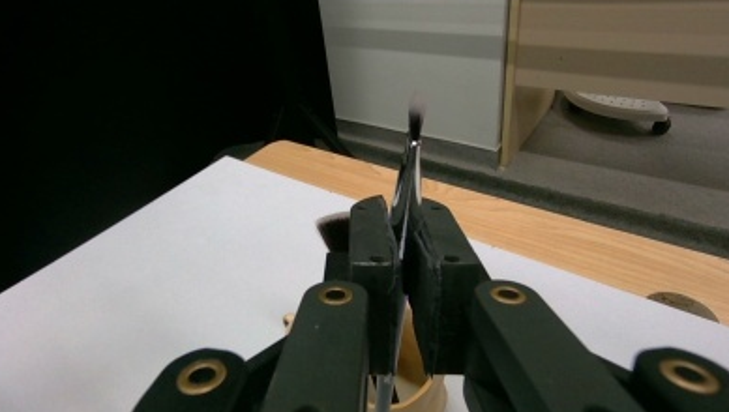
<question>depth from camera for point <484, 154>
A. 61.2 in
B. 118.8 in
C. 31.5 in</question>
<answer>A.</answer>
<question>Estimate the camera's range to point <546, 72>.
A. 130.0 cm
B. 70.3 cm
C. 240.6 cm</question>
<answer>A.</answer>
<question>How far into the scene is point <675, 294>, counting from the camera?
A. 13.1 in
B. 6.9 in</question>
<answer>A.</answer>
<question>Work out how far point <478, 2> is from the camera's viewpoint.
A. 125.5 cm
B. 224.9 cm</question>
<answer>A.</answer>
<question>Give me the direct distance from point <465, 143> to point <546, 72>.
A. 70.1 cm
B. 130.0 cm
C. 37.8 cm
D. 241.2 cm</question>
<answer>C.</answer>
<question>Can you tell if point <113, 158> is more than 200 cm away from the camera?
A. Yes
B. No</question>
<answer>B.</answer>
